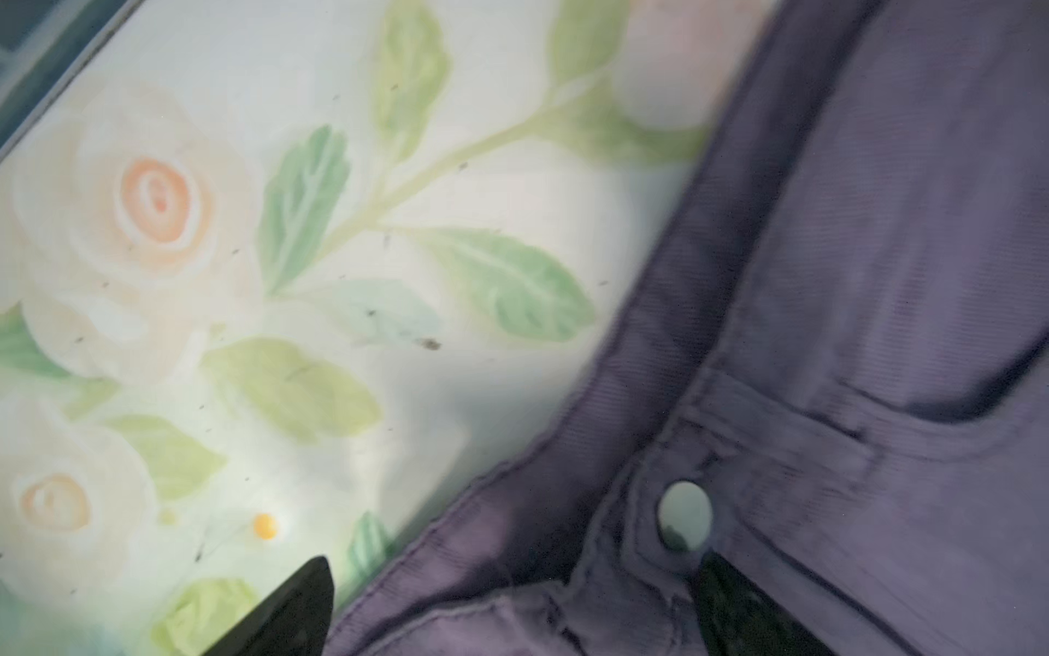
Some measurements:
Query: Is the width of the pale metal button over 3.7 cm? True or false?
Result: false
Query: Along the camera's axes, how far is it from the waistband seen at x=653, y=317 to the pale metal button seen at x=684, y=514 in each of left/right, up/down and forward/back? Answer in centimetres.
Result: 0.7 cm right, then 5.2 cm down, then 0.5 cm back
